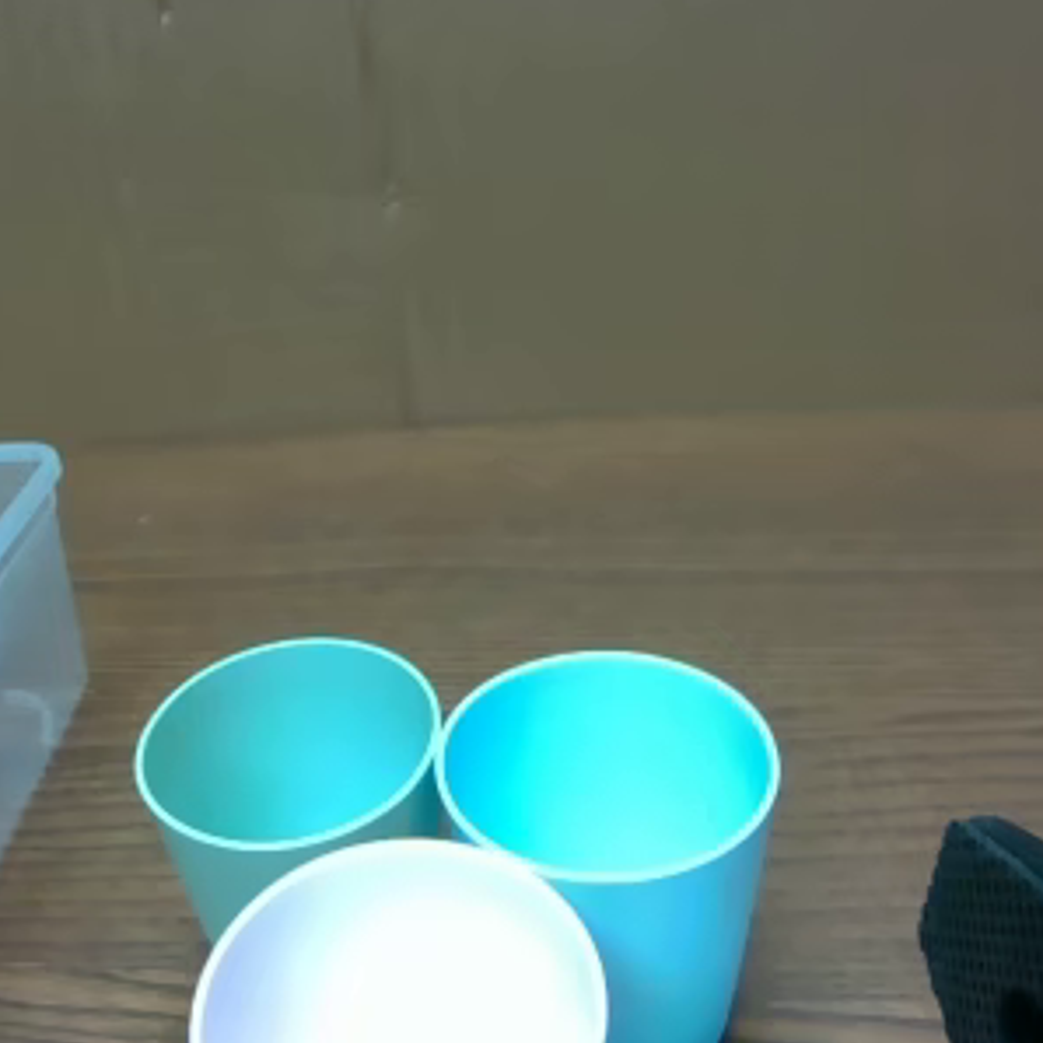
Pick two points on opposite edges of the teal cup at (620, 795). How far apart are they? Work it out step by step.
Actual size ≈ 8.7 cm
Edges: (541, 659), (733, 989)
Size in the image = sqrt((733 - 541)^2 + (989 - 659)^2) = 382 px
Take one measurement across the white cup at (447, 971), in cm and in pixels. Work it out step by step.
Actual size ≈ 7.4 cm
Edges: (204, 971), (600, 971)
Size in the image = 600 - 204 = 396 px
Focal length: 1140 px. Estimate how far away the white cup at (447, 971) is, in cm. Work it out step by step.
Distance from the camera = focal length * actual size / size in the image = 1140 * 7.4 / 396 = 21.3 cm
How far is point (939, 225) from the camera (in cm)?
54.3
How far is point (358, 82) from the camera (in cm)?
55.8
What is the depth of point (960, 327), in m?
0.562
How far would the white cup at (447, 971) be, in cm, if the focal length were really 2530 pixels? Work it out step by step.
Distance from the camera = focal length * actual size / size in the image = 2530 * 7.4 / 396 = 47.3 cm
